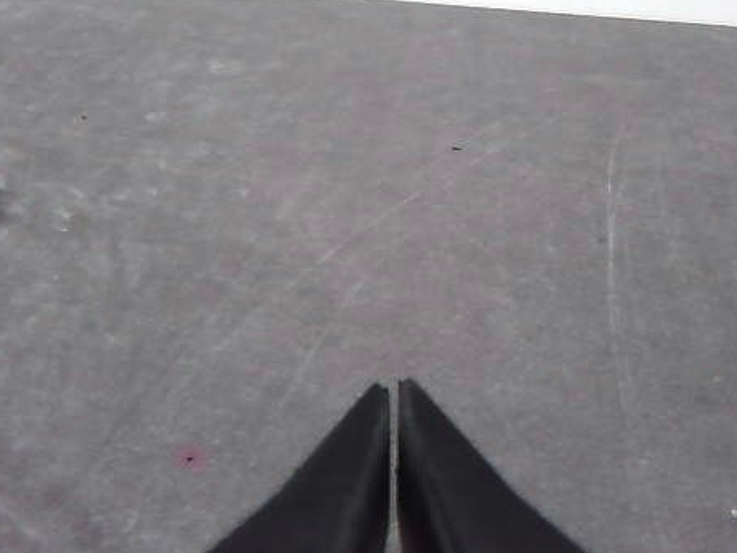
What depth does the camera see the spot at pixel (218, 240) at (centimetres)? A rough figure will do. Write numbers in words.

thirty-six centimetres

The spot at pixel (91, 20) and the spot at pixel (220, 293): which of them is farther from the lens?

the spot at pixel (91, 20)

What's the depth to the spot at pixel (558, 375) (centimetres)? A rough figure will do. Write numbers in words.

thirty centimetres

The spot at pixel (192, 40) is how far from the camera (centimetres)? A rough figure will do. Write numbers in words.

fifty-seven centimetres

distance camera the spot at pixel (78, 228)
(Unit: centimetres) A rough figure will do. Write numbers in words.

thirty-six centimetres

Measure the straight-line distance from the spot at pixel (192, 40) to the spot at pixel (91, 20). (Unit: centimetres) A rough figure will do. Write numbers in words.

nine centimetres

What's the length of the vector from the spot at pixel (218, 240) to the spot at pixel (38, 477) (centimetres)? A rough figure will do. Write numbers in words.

fourteen centimetres

